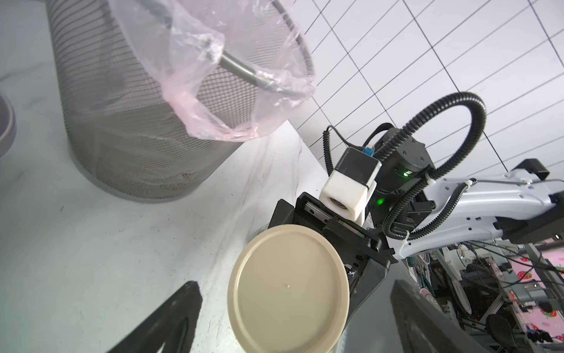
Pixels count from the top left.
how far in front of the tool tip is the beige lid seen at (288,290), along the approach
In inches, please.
0.9 inches
